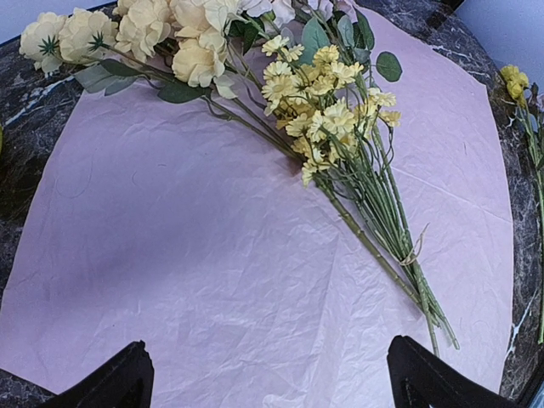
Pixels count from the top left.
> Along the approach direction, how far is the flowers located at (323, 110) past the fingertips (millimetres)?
Roughly 146 millimetres ahead of the tips.
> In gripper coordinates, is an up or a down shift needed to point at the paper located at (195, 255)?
In the gripper's frame, pointing straight at the paper located at (195, 255) requires the gripper to move down.
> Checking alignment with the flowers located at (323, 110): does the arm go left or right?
Right, as far as I can tell.
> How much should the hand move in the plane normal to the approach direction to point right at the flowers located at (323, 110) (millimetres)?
It's 39 millimetres to the right and 69 millimetres up.
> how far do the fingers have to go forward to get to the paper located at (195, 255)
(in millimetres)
111 millimetres.
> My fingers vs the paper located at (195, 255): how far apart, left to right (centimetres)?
Best guess: 5.3 centimetres to the left.
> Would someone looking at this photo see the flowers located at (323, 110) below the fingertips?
No.
